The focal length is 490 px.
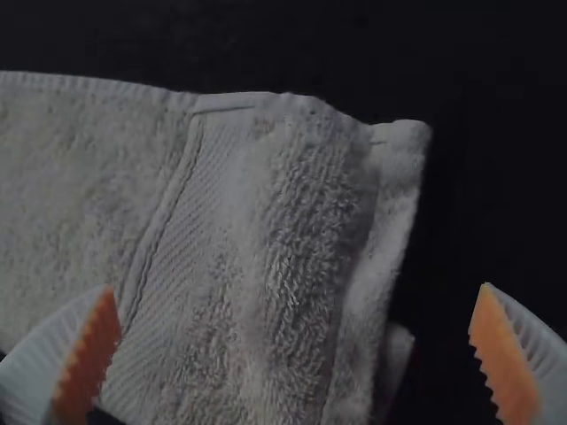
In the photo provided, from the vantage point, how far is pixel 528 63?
0.15 m

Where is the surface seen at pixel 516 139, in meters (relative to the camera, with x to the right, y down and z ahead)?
(0.074, -0.027, 0.141)

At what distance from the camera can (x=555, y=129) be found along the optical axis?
0.461ft

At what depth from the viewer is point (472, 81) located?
151mm

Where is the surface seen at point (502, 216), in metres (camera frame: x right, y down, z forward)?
(0.066, -0.002, 0.139)

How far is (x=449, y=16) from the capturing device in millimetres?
157

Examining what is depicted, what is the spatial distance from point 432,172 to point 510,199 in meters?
0.03

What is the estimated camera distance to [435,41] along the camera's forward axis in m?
0.16

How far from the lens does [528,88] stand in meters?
0.14

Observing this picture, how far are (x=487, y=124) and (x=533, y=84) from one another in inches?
1.06

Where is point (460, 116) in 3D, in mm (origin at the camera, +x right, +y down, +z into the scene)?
(56, -35, 150)

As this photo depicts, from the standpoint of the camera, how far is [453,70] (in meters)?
0.15

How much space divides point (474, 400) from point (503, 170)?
74 millimetres

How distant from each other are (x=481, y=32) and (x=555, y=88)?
0.03 m

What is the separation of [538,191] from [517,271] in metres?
0.03

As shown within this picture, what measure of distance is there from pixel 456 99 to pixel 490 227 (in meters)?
0.04

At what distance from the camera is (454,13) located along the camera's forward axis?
156 mm

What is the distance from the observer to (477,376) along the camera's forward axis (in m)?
0.14
